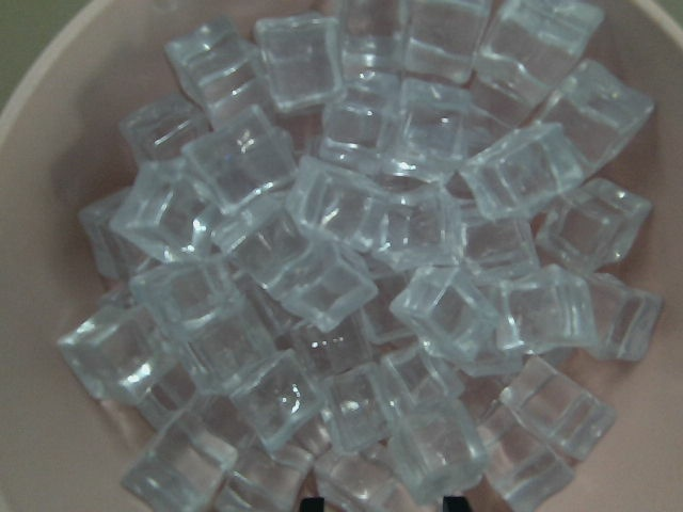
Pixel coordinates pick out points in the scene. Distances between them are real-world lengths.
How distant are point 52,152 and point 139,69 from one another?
3.5cm

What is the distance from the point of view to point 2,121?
0.121 metres

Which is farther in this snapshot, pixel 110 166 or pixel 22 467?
pixel 110 166

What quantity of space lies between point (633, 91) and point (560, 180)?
0.109ft

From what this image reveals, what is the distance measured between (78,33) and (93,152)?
0.036 m

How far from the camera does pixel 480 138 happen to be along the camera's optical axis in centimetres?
16.4

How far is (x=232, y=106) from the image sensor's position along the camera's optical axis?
0.513 feet

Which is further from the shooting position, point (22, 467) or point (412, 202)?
point (412, 202)

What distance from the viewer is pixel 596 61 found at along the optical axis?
0.150 metres

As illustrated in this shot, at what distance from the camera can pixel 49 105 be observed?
130 millimetres

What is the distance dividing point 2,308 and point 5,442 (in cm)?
3.3

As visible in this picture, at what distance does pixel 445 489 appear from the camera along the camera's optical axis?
0.147 m

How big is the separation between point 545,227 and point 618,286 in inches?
1.16

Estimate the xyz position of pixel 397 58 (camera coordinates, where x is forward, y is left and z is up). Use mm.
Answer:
(162, -18, 64)

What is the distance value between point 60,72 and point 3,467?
0.324 feet

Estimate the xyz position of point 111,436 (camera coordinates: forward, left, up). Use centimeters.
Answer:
(15.2, 7.1, -5.6)

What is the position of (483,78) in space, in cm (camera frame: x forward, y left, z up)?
(16.1, -4.6, 5.7)

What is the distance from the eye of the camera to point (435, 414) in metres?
0.154

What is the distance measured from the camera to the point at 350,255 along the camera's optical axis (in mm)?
158

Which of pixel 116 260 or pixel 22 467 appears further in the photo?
pixel 116 260

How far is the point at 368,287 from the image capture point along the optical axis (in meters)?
0.158
